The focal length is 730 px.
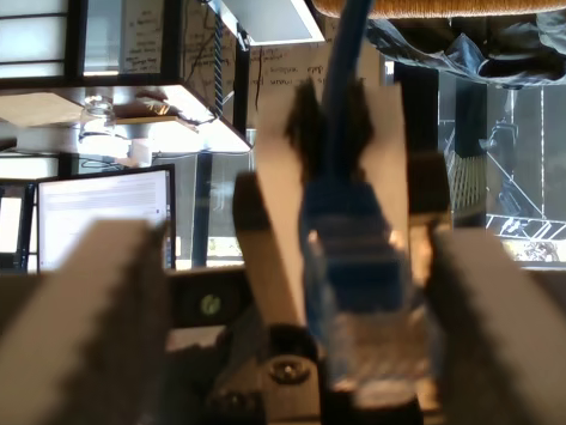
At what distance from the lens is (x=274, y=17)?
1.943 m

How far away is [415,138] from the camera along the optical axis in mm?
2437

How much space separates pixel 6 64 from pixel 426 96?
1461 mm

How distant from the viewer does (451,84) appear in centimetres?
259.1

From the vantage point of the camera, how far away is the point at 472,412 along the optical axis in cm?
8.2

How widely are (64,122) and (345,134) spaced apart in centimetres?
206.9

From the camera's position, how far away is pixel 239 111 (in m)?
2.367

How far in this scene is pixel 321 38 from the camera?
2.080 metres

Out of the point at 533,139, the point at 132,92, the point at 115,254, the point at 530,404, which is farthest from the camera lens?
the point at 533,139

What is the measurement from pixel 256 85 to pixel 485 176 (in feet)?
2.881

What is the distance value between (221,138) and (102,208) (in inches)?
17.32

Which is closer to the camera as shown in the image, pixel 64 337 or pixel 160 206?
pixel 64 337

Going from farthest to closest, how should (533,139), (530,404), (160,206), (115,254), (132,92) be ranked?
1. (533,139)
2. (160,206)
3. (132,92)
4. (115,254)
5. (530,404)

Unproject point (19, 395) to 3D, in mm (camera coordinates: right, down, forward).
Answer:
(-26, 18, 71)

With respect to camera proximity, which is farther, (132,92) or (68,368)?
(132,92)

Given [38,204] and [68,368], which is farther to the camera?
[38,204]

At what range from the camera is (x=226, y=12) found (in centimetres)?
191.4

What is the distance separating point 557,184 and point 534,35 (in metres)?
1.331

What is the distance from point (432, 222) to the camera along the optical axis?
0.124 metres

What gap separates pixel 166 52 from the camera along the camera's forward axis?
1.789 metres

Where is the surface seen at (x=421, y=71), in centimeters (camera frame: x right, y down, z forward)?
(46.3, -46.9, 244.2)

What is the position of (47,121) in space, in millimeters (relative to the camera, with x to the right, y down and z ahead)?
(-651, -250, 2063)

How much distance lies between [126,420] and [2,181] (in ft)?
8.452
